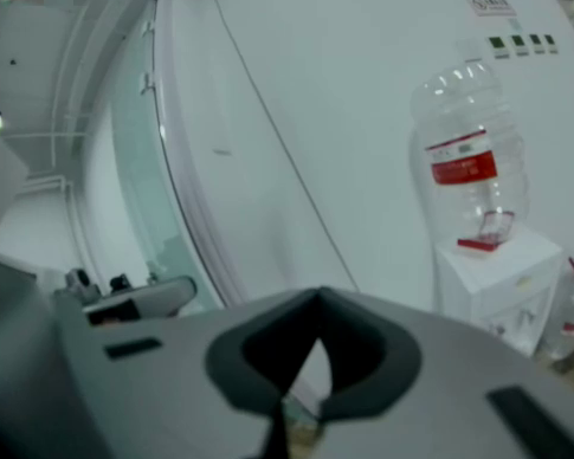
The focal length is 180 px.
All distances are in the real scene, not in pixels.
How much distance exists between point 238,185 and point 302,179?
10.60 inches

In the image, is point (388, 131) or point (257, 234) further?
point (257, 234)

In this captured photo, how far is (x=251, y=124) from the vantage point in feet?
2.08

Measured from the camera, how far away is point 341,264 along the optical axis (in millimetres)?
661

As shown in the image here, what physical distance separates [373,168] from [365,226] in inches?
7.92

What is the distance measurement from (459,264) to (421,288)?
0.25m

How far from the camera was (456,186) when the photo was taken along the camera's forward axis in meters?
0.28

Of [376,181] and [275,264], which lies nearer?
[376,181]

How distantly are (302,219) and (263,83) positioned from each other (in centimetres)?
55.6

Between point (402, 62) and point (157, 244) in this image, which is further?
point (157, 244)

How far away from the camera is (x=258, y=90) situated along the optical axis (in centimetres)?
57.7

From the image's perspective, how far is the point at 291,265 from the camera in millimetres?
755

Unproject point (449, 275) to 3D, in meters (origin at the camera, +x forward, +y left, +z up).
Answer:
(0.396, -0.464, -0.152)

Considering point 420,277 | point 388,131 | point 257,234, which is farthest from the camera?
point 257,234

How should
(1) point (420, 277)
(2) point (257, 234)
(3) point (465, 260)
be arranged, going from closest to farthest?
(3) point (465, 260) < (1) point (420, 277) < (2) point (257, 234)

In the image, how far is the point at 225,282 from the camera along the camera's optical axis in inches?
22.06

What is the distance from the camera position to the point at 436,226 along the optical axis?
476 millimetres

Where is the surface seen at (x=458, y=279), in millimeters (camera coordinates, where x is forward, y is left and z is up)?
(321, -414, -143)

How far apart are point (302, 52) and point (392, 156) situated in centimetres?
50.4

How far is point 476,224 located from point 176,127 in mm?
1017

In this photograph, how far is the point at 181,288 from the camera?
0.16 m

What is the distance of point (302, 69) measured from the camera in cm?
48.4

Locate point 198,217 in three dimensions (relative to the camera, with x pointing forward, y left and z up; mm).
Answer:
(527, 269, 32)
